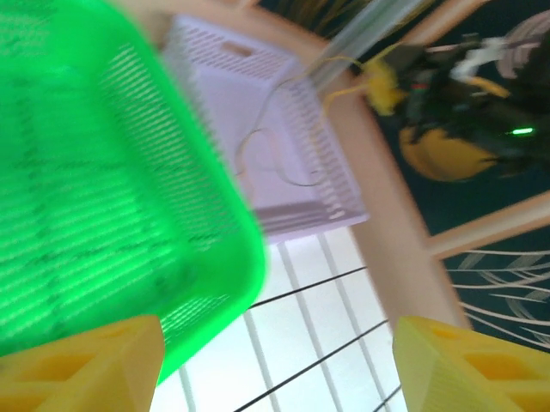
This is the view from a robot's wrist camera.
Input: In terms of distance from the camera, by what margin does the surface at <330, 178> exceed the surface at <61, 47>?
(A) 21.7cm
(B) 32.3cm
(C) 48.1cm
Output: A
Input: What's the camera depth reading for the green basket at <103, 172>?
(A) 26.4cm
(B) 37.7cm
Output: B
Input: What distance is the surface at <263, 272> from the camera at?
(A) 75.5cm
(B) 34.3cm
(C) 7.1cm
(D) 15.6cm
Output: B
Input: depth from camera for the surface at <237, 198>
(A) 265.3cm
(B) 70.3cm
(C) 136.6cm
(D) 36.2cm
Output: D
